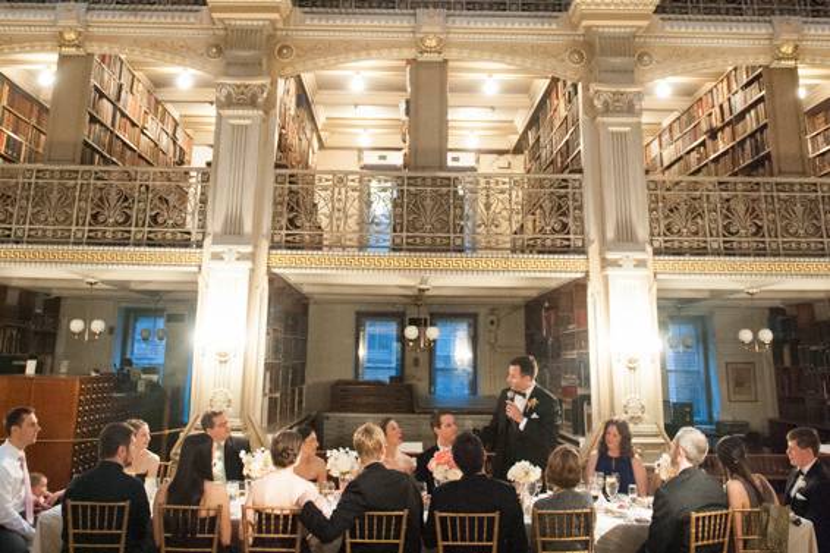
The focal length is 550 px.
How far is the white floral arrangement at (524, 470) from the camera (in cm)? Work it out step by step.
Opposite edges: (507, 472), (542, 474)
True span ≈ 23.9 cm
Span in the image = √((542 - 507)² + (474 - 472)²) = 35 px
Distance = focal length · true span / span in the image = 550 · 23.9 / 35 = 375.6 cm
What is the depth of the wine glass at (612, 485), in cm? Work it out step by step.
Opposite edges: (612, 474), (611, 501)
True span ≈ 19.9 cm
Span in the image = √((612 - 611)² + (501 - 474)²) = 27 px
Distance = focal length · true span / span in the image = 550 · 19.9 / 27 = 405.4 cm
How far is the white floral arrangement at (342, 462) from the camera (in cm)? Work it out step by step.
Opposite edges: (326, 462), (359, 463)
True span ≈ 22.8 cm
Span in the image = √((359 - 326)² + (463 - 462)²) = 33 px
Distance = focal length · true span / span in the image = 550 · 22.8 / 33 = 380.0 cm
